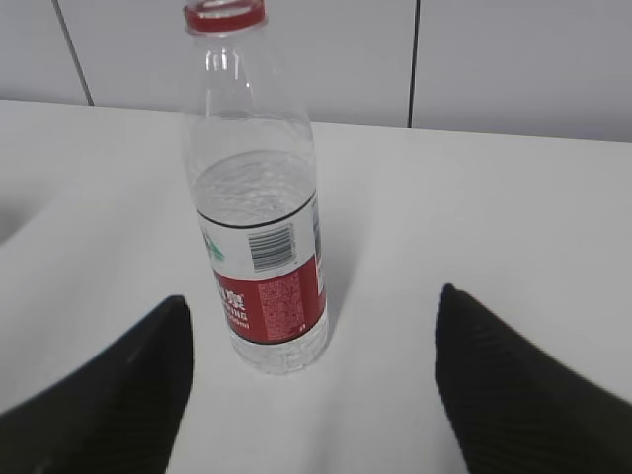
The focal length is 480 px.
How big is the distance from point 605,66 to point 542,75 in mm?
55

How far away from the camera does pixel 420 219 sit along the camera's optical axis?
41.3 cm

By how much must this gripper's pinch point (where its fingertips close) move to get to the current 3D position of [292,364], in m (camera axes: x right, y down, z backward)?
(-0.015, 0.064, -0.177)

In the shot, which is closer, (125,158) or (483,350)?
(483,350)

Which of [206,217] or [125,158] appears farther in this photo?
[125,158]

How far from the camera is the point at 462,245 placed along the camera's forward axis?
0.383 meters

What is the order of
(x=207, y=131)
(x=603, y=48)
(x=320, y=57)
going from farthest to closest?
(x=320, y=57)
(x=603, y=48)
(x=207, y=131)

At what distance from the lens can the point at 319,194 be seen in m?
0.454

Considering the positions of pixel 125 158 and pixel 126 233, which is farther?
pixel 125 158

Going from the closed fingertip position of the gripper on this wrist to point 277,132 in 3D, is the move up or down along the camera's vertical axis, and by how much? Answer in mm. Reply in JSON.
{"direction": "up", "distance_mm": 64}

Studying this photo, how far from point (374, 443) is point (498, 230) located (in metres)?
0.206

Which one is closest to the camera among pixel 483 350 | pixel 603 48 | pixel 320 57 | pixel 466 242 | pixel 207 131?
pixel 483 350

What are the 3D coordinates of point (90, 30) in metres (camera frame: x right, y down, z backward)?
(-0.272, -0.227, -0.583)

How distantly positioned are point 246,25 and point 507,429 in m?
0.161

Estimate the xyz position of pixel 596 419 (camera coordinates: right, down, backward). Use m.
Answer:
(0.039, 0.028, -0.068)

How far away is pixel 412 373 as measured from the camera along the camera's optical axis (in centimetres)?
29.6

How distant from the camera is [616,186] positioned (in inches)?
16.87

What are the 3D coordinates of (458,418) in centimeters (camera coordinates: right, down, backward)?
(3.0, 4.3, -10.6)

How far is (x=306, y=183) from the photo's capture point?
0.768 ft

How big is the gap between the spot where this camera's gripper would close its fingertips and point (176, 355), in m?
0.034

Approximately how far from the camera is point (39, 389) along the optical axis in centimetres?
30.8

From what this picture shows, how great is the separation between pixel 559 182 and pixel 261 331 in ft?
1.030

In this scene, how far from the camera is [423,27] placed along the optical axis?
0.484m

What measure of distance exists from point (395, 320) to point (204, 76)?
208 mm

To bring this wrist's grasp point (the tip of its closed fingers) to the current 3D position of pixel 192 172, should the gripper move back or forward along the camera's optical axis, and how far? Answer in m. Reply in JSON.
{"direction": "forward", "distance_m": 0.102}

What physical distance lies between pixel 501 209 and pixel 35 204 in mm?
435

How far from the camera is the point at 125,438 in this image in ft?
0.270
